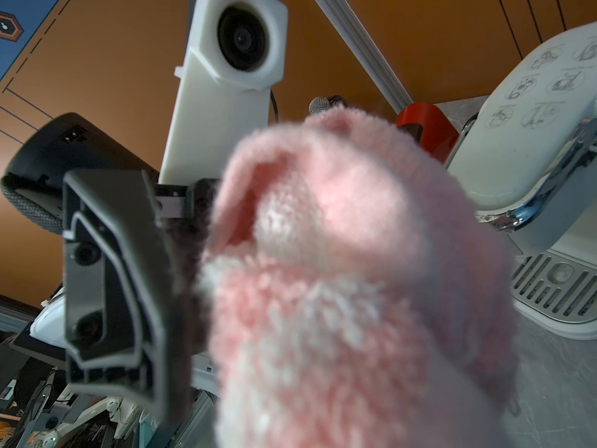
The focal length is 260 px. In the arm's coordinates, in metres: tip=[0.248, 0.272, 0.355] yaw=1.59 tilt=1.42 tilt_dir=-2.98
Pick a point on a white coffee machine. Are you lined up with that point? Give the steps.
White coffee machine: pixel (567, 119)
Where the gripper would land if lowered vertically: (309, 368)
Gap right in the picture ≈ 0.159 m
Gap up in the picture ≈ 0.146 m
Picture right, in the arm's axes = (cos(yaw), sin(yaw)) = (cos(1.59), sin(1.59)) = (-0.019, 1.000)
Picture up, in the arm's axes = (-sin(yaw), cos(yaw)) = (-1.000, -0.019)
Move = gap right * picture right + gap up * picture up = 0.159 * (-0.019, 1.000) + 0.146 * (-1.000, -0.019) = (-0.149, 0.156) m
Target = tip + move = (0.248, 0.272) + (-0.149, 0.156) = (0.099, 0.428) m
Length of the move = sqrt((-0.149)^2 + 0.156^2) = 0.216 m
Lined up (within 0.02 m)? 0.216 >= 0.02, so no
